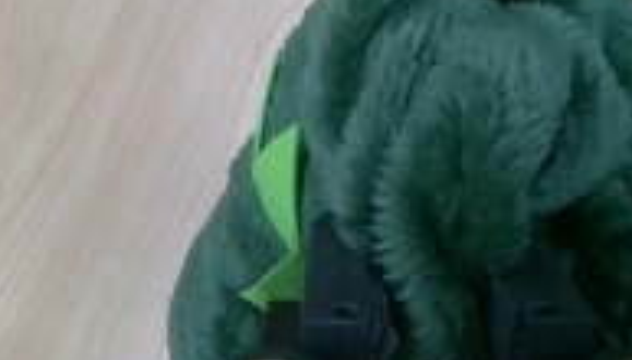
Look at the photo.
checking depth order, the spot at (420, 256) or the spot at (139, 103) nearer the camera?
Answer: the spot at (420, 256)
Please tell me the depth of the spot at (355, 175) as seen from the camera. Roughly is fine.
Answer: 9cm
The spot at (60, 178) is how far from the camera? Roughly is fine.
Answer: 34cm
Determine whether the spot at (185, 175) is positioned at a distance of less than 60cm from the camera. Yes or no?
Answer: yes
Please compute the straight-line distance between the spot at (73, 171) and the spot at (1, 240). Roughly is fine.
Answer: 5cm
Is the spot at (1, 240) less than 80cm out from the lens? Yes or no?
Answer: yes
